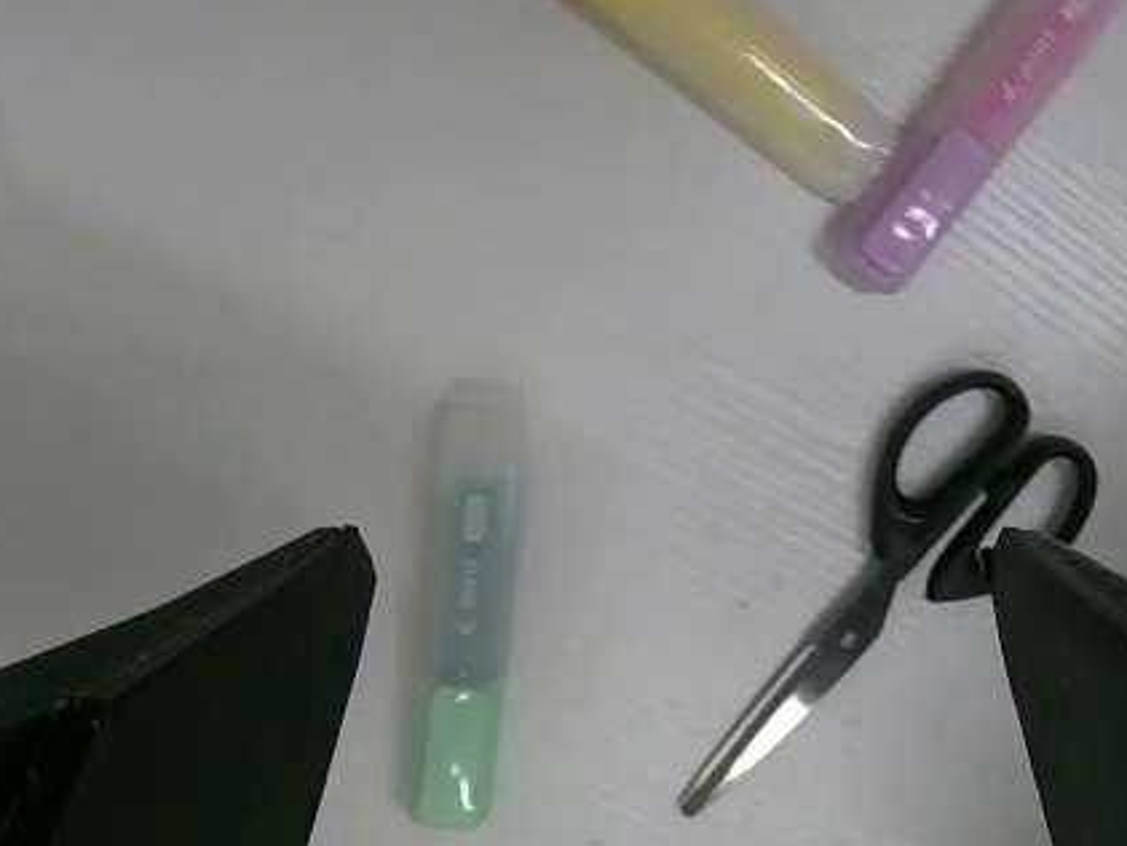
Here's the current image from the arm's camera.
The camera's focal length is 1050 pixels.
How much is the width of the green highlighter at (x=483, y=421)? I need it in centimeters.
1.9 cm.
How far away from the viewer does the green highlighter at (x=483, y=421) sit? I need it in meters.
0.275 m.
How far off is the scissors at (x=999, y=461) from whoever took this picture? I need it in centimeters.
29.7 cm.
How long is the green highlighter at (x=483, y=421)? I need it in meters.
0.121 m.
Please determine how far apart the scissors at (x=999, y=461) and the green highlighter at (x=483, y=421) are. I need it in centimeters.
14.4 cm.
